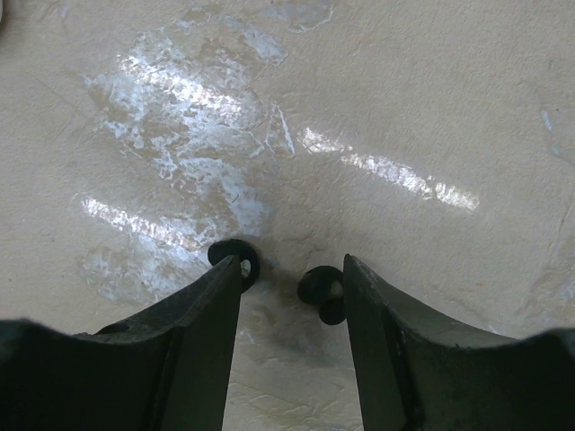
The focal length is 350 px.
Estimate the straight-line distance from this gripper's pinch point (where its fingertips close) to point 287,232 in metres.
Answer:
0.020

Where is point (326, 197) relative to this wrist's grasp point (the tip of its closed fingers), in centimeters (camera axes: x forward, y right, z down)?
(1.2, 1.6, -2.9)

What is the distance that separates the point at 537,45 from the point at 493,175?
5.7 cm

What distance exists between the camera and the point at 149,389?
0.058m

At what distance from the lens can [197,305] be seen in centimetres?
9.0

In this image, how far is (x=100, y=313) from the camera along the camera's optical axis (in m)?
0.173

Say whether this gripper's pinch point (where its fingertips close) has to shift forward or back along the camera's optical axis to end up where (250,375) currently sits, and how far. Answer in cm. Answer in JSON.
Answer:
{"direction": "forward", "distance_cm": 2.4}

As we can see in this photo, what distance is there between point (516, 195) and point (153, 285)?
174 millimetres

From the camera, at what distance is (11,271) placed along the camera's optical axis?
0.172m

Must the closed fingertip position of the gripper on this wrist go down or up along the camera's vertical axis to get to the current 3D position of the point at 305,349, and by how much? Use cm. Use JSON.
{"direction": "down", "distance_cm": 4.4}

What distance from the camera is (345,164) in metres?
0.159

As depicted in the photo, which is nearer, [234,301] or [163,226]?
[234,301]

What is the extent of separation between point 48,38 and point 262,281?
0.147m

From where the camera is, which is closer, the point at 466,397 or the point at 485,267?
the point at 466,397

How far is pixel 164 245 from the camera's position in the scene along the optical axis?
0.549ft

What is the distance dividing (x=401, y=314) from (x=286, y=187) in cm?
9.2

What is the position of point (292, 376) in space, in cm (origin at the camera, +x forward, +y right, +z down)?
(17.3, -0.1, 7.6)

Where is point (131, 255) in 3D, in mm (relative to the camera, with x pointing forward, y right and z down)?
(169, -78, 16)

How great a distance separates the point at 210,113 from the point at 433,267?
124 millimetres

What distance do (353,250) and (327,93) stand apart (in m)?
0.072

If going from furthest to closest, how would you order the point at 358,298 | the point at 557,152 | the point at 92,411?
the point at 557,152 > the point at 358,298 > the point at 92,411

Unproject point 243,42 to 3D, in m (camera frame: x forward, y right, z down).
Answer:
(0.154, -0.023, -0.079)

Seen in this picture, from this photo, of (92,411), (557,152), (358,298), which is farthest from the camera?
(557,152)

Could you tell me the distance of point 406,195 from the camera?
160 mm

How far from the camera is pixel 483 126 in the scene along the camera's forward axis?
15.4 centimetres

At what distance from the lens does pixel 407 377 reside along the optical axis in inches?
2.54

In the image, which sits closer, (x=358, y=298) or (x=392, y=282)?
(x=358, y=298)
